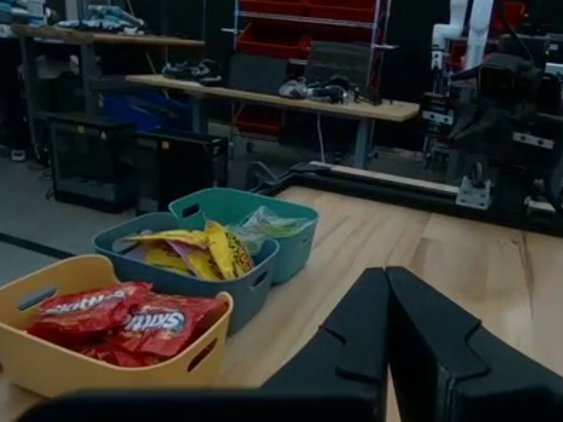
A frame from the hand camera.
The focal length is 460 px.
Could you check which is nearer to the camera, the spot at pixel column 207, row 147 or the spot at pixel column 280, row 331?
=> the spot at pixel column 280, row 331
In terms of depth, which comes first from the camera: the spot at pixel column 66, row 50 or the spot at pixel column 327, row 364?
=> the spot at pixel column 327, row 364
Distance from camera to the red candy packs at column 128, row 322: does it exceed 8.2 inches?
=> yes
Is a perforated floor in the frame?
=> no
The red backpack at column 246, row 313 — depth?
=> can't see any red backpack
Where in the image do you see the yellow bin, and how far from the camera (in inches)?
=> column 37, row 364, 12.3 inches
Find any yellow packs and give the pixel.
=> column 200, row 251
